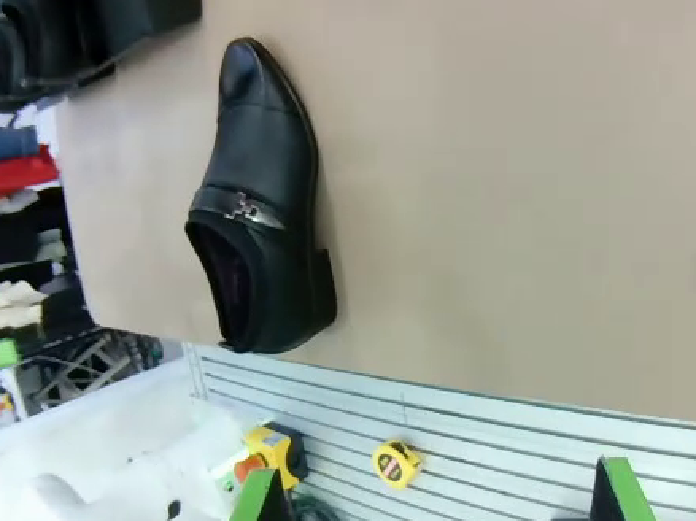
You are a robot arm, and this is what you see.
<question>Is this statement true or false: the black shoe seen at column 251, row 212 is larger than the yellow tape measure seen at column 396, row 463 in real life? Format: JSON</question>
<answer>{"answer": "true"}</answer>
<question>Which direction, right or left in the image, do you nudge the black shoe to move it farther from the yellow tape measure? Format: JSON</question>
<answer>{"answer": "left"}</answer>
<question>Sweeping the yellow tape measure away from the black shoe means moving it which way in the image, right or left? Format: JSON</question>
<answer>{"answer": "right"}</answer>
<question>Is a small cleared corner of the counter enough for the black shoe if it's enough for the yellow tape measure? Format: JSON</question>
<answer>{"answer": "no"}</answer>
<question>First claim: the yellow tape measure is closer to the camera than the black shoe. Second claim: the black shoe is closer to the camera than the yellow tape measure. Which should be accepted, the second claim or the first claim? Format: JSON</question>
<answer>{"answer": "the second claim"}</answer>
